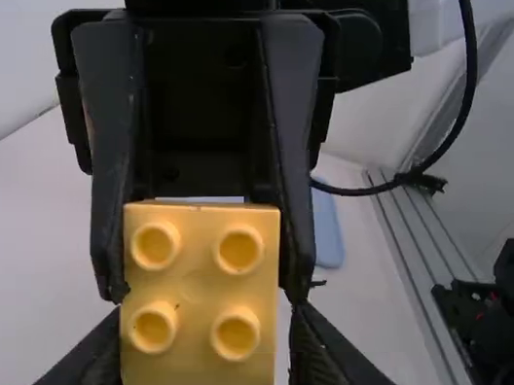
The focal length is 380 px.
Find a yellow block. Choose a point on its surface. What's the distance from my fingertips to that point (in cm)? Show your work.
Where the fingertips would meet: at (212, 322), depth ≈ 9.5 cm
Yellow block: at (199, 309), depth ≈ 7.5 cm
Forward = object depth - fingertip depth = 7.5 - 9.5 = -2.0 cm
Right of the fingertips ≈ -0.3 cm
Down from the fingertips ≈ -1.0 cm
Straight-line distance = √(forward² + right² + down²) = √((-2.0)² + (-0.3)² + (-1.0)²) = 2.3 cm
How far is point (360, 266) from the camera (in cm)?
59.4
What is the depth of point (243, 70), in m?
0.13
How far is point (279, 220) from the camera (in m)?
0.07
